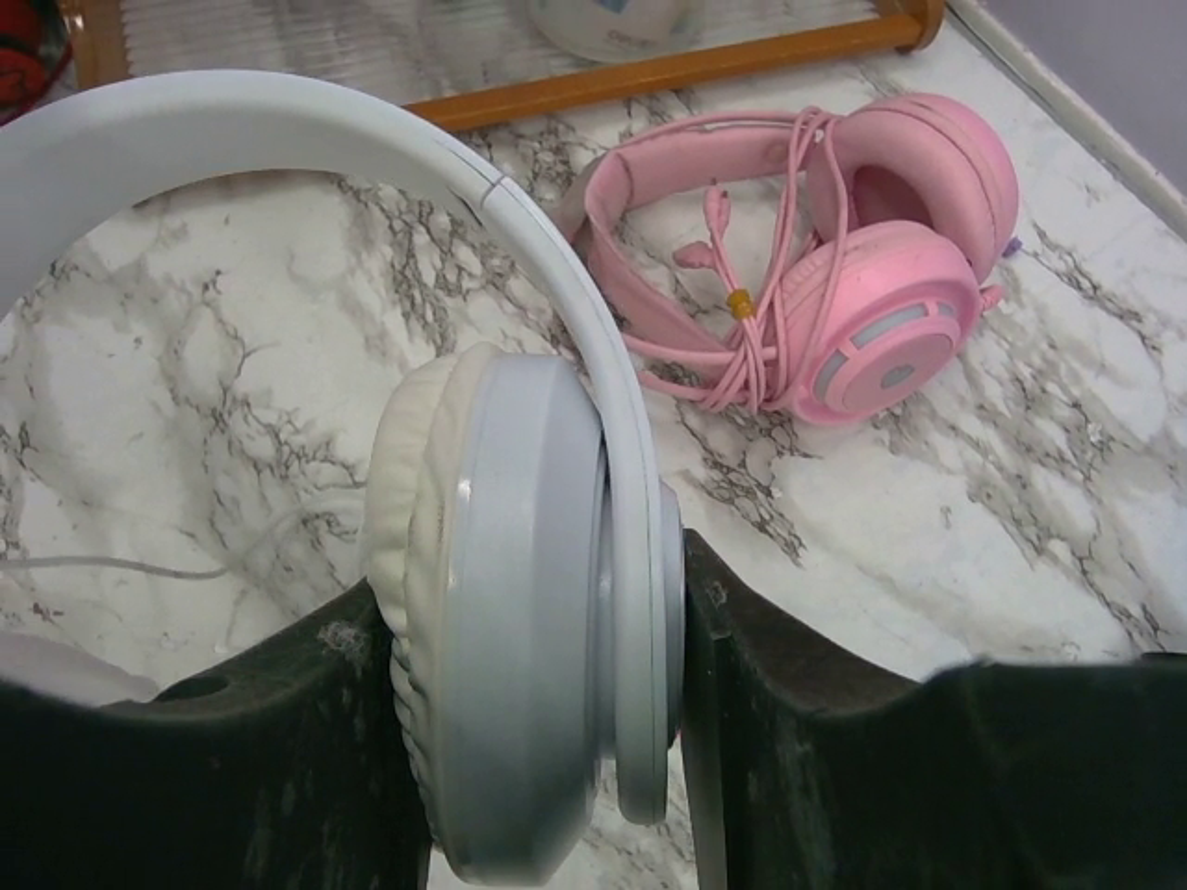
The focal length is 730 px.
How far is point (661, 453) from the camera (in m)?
0.371
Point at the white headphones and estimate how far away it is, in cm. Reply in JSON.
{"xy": [525, 570], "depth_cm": 9.2}
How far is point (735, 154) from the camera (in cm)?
39.4
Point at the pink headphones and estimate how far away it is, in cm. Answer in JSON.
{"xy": [855, 319], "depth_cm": 30.0}
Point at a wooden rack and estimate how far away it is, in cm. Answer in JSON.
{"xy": [472, 110], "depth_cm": 40.3}
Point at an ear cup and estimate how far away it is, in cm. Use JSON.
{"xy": [904, 310], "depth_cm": 30.3}
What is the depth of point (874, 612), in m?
0.351
